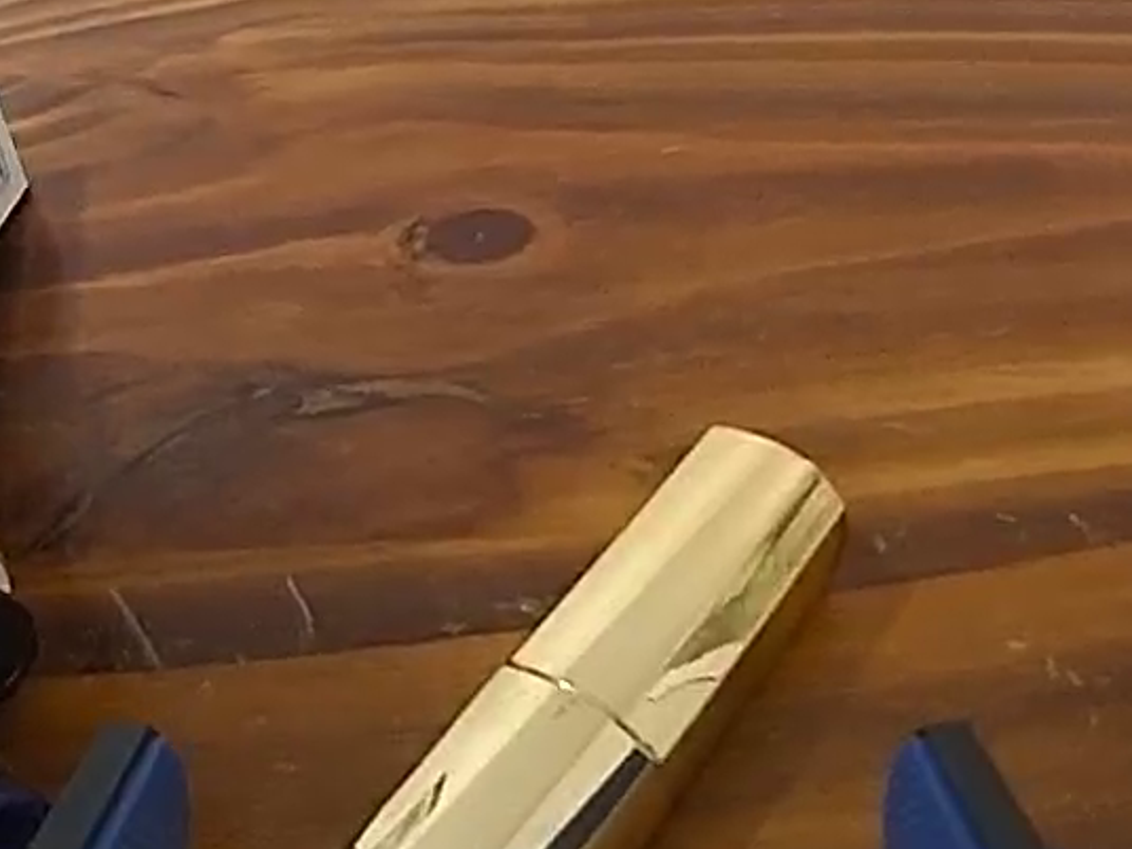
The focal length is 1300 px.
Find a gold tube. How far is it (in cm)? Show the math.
Position in the image: (575, 748)
Opposite edges: (506, 667), (671, 801)
Apparent size = sqrt((671 - 506)**2 + (801 - 667)**2) = 213 px
Actual size ~ 2.4 cm
Depth = focal length * actual size / apparent size = 1300 * 2.4 / 213 = 14.6 cm
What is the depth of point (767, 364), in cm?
19.5
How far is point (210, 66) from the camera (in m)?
0.28
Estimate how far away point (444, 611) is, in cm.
17.2
